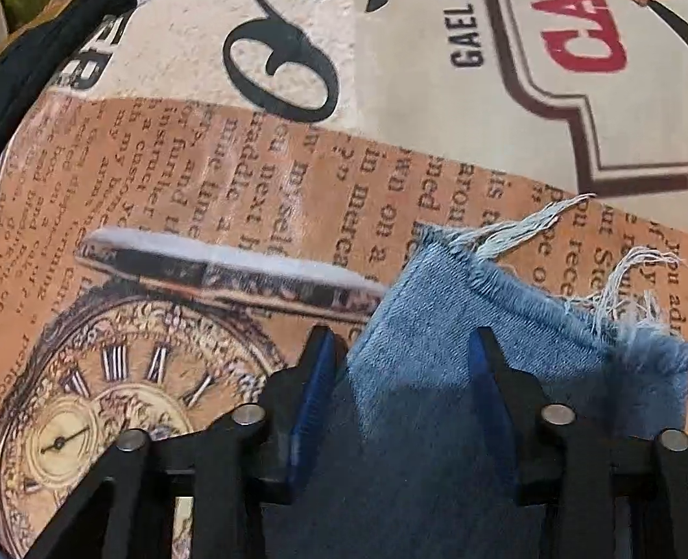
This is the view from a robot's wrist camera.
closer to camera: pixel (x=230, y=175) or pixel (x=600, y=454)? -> pixel (x=600, y=454)
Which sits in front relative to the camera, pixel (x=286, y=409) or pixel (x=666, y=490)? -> pixel (x=666, y=490)
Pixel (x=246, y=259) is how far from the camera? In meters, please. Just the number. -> 0.14
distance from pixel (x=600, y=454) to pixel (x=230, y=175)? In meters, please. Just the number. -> 0.15
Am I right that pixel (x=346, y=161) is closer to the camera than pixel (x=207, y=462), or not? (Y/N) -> N
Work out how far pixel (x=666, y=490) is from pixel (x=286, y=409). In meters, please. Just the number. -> 0.08
